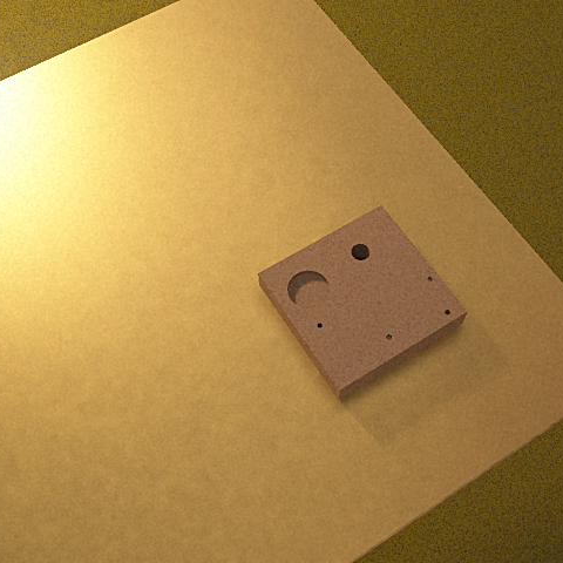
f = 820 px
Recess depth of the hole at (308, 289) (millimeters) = 7
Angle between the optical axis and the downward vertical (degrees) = 27
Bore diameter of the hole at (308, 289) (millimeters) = 48
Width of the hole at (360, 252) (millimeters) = 22
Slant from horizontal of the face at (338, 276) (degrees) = 0
